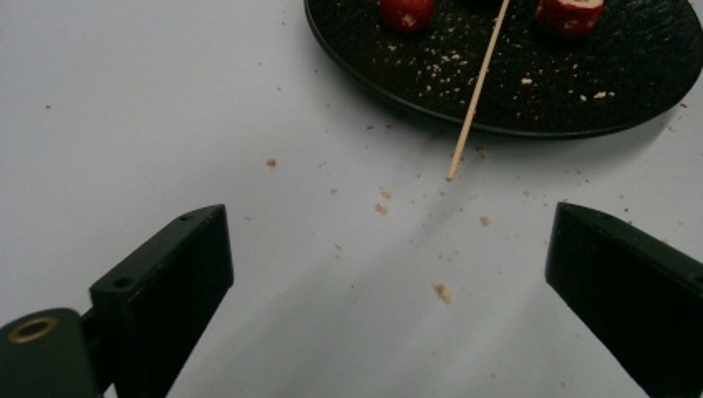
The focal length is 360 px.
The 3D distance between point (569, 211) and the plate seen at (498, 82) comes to 11.5 cm.
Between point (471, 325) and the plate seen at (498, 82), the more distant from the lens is the plate seen at (498, 82).
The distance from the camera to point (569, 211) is 8.5 cm.
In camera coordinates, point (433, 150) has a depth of 16.9 cm.
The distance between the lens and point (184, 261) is 7.3 cm.
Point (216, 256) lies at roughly 8.6 cm from the camera.
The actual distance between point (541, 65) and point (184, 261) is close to 19.4 cm.
